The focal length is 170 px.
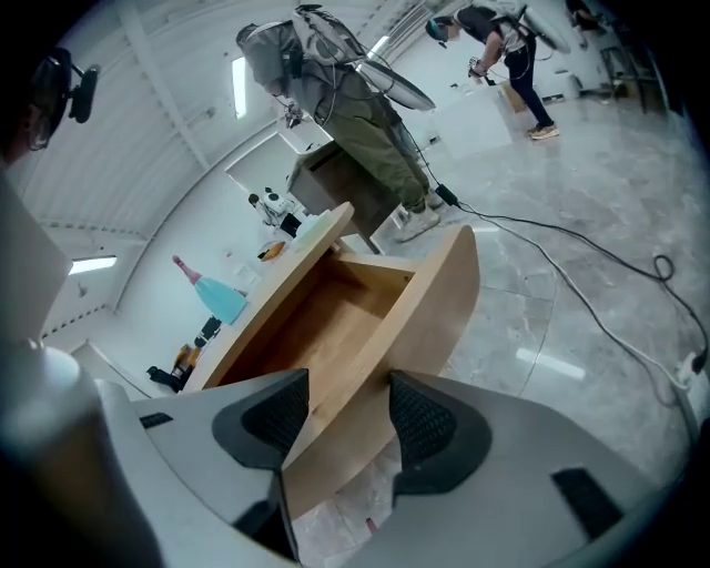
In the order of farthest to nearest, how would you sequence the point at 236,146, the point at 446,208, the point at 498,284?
the point at 236,146
the point at 446,208
the point at 498,284

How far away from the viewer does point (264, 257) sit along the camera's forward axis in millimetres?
2895

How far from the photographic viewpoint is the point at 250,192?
286.4 centimetres

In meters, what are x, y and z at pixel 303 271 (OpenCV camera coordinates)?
(-0.054, -0.017, 0.178)

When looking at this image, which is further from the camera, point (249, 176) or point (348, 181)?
point (249, 176)

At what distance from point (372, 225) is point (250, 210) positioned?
121.74 inches

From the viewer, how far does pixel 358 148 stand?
0.716 metres

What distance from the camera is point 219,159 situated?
2.260 meters

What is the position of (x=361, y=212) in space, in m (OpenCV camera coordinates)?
(0.052, -0.467, 0.998)

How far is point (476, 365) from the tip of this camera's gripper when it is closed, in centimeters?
43.1

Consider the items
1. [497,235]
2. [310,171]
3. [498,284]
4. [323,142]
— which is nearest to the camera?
[498,284]

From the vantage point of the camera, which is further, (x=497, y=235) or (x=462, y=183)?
(x=462, y=183)

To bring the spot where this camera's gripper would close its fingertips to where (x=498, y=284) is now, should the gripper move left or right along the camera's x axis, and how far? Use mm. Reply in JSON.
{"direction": "right", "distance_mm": 480}

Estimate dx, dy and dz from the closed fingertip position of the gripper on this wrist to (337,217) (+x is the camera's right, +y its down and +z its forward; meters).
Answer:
(-0.017, -0.164, 0.151)

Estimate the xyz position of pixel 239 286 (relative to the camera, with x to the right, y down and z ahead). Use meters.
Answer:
(-2.304, -0.001, 3.016)

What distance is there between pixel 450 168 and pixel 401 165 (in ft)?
3.693

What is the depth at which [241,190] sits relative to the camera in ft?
9.019

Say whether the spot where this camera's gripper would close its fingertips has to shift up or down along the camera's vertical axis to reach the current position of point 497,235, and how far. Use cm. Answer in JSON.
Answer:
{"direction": "up", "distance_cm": 26.4}

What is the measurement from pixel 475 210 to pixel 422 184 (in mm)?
368

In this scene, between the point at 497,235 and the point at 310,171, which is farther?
the point at 310,171

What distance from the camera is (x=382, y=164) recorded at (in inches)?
29.43

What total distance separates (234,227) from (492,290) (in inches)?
151.13

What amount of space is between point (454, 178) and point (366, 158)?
0.932 metres

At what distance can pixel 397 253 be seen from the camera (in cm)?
96.5

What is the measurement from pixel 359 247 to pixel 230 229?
291.9 cm

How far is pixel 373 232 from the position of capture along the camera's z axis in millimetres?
1071

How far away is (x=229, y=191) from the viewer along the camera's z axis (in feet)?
8.660
